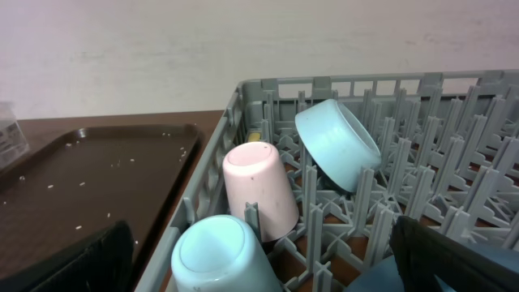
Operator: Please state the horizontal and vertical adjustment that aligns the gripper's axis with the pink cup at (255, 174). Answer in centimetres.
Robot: 0.3 left, 5.3 down
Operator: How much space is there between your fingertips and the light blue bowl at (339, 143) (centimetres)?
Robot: 20.2
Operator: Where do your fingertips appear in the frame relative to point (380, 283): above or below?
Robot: above
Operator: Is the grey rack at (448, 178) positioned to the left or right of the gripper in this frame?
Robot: right
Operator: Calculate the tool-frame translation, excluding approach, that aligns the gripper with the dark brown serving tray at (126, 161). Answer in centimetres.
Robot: 23.0 left, 14.5 down
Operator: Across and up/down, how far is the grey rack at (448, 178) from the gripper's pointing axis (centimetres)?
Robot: 22.3 right, 9.2 down
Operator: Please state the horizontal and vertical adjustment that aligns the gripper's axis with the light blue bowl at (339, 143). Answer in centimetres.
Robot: 8.5 right, 4.1 down
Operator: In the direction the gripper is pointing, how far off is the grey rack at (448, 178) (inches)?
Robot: 7.6
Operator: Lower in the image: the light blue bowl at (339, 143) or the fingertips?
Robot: the fingertips
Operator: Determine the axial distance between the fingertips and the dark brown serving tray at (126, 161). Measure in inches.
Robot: 13.0
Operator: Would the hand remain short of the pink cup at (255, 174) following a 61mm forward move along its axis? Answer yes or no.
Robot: yes
